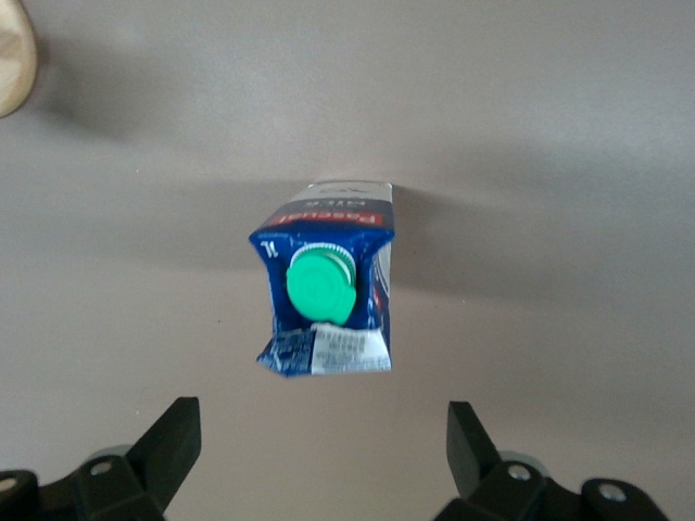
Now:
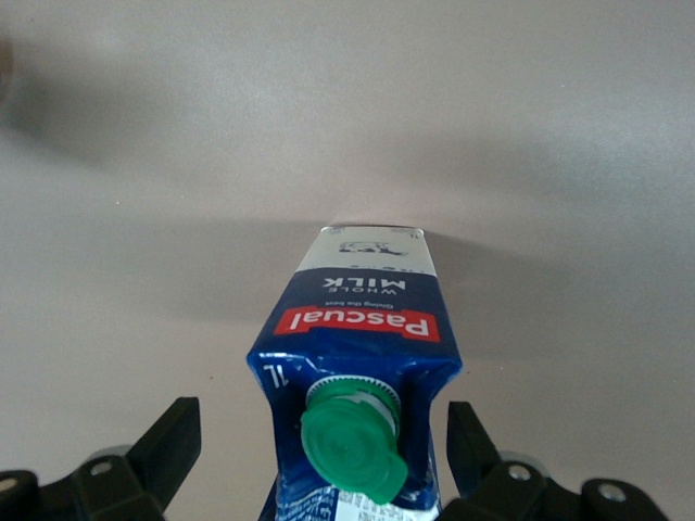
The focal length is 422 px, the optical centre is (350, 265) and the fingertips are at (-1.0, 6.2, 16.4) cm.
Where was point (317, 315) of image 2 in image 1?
[298, 215]
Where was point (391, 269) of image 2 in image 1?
[356, 197]
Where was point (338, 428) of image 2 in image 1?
[311, 274]
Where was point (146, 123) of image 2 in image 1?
[159, 102]
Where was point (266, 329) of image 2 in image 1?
[263, 224]
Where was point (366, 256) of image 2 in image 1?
[339, 193]
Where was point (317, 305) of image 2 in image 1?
[299, 211]
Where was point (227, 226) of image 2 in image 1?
[229, 187]
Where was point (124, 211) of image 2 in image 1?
[141, 177]
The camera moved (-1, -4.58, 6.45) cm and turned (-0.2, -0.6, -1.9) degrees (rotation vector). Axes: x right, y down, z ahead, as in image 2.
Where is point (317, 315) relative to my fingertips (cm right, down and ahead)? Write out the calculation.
Match in image 1: (298, 215)
Lens distortion: small
Corrected for the turn = (298, 215) rotated by (0.2, 0.6, 1.9) degrees = (304, 212)
Parallax in y = 212 - 315 = -103 px
Pixels from centre = 212 - 265 = -53 px
Depth = (focal length * move down - pixels from centre * move ahead) / parallax = (422 * (-4.58) - (-53) * 6.45) / (-103) = (-1932.76 - (-341.85)) / (-103) = -1590.91 / (-103) = 15.4 cm
Right of the camera = (x - centre x) * depth / focal length = (317 - 350) * 15.4 / 422 = -1.2 cm
Down from the camera = (y - centre y) * depth / focal length = (315 - 265) * 15.4 / 422 = 1.8 cm
From the fingertips = (right, down, depth) - fingertips = (-1.2, 1.8, 15.4) - (-1.0, 6.2, 16.4) = (-0.2, -4.4, -1.0) cm
Between the fingers? no
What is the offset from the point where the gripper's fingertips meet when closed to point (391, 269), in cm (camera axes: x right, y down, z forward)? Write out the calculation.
Match in image 1: (356, 197)
Lens distortion: small
Corrected for the turn = (356, 197) rotated by (0.2, 0.6, 1.9) degrees = (363, 196)
Parallax in y = 196 - 269 = -73 px
Pixels from centre = 196 - 265 = -69 px
Depth = (focal length * move down - pixels from centre * move ahead) / parallax = (422 * (-4.58) - (-69) * 6.45) / (-73) = (-1932.76 - (-445.05)) / (-73) = -1487.71 / (-73) = 20.4 cm
Right of the camera = (x - centre x) * depth / focal length = (391 - 350) * 20.4 / 422 = 2.0 cm
Down from the camera = (y - centre y) * depth / focal length = (269 - 265) * 20.4 / 422 = 0.2 cm
From the fingertips = (right, down, depth) - fingertips = (2.0, 0.2, 20.4) - (-1.0, 6.2, 16.4) = (3.0, -6.0, 4.0) cm
Between the fingers? no
